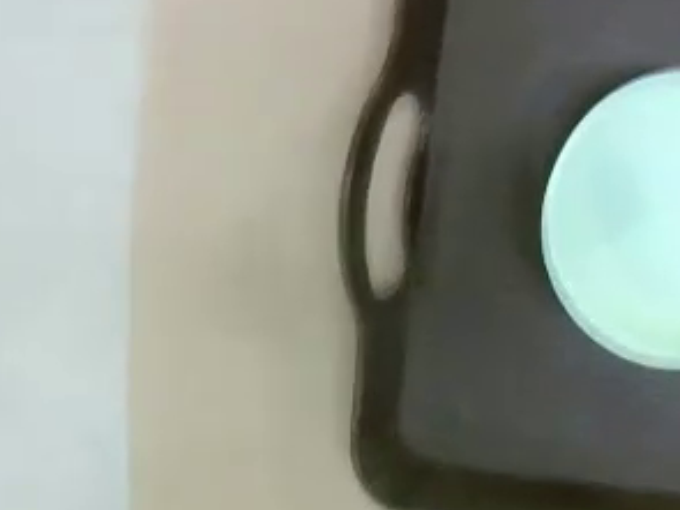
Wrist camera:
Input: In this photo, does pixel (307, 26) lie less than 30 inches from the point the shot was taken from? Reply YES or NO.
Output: YES.
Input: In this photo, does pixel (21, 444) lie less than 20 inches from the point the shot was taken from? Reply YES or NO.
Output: NO.
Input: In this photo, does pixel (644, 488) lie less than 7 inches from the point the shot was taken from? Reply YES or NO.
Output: NO.
